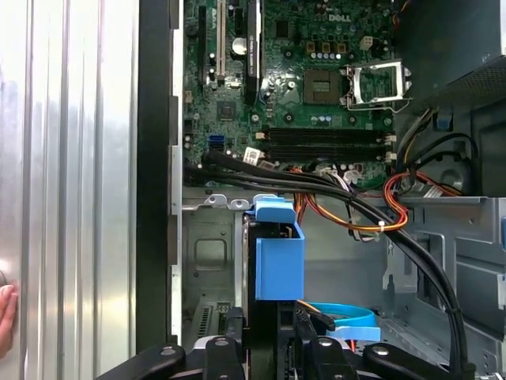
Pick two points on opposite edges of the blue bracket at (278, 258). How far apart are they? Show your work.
Physical span ≈ 4.5 cm
Edge pixels: (273, 195), (282, 300)
Span in pixels = √((282 - 273)² + (300 - 195)²) = 105 px
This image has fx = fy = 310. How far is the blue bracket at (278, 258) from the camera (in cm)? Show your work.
Depth = focal length · physical span / span in pixels = 310 · 4.5 / 105 = 13.3 cm
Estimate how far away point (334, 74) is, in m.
0.362
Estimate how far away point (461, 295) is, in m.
0.258
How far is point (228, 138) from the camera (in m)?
0.352
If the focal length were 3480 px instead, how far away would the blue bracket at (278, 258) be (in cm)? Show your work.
Depth = focal length · physical span / span in pixels = 3480 · 4.5 / 105 = 149.1 cm
